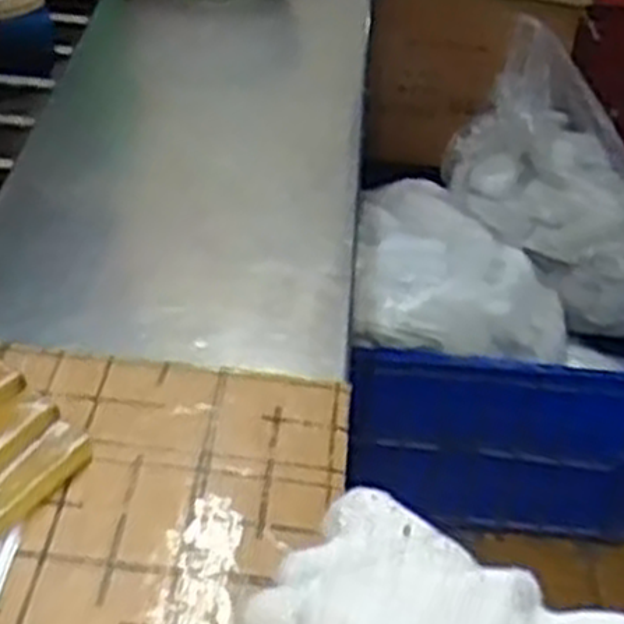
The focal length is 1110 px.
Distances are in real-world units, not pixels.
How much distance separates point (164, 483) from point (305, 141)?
0.372 m

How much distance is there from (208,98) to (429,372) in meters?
0.617

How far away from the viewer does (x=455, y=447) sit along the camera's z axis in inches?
58.53

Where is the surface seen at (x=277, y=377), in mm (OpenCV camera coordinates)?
(-19, 36, 612)

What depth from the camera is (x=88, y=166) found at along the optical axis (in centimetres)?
77.7

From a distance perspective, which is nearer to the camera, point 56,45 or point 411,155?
point 56,45

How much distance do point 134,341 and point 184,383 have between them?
0.048 meters

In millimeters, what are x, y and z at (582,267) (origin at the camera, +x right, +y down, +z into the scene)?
(352, -58, 1445)

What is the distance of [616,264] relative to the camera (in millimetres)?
1438

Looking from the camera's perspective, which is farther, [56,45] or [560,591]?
[560,591]

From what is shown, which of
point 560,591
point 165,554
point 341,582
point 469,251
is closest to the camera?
point 341,582

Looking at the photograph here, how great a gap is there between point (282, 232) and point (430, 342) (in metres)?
0.661

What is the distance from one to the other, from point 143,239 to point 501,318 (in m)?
0.733

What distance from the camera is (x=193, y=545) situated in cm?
51.1

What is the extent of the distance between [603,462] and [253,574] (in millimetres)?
1077

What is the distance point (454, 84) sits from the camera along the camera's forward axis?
4.956 ft

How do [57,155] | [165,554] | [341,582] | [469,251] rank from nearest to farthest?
[341,582] < [165,554] < [57,155] < [469,251]

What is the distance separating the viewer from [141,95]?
2.888ft

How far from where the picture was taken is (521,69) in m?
1.346

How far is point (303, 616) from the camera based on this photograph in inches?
14.05

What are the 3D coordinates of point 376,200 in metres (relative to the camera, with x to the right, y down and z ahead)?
(0.083, -0.144, 1.430)

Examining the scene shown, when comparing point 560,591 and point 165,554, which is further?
point 560,591

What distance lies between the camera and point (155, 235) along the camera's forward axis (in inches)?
28.86
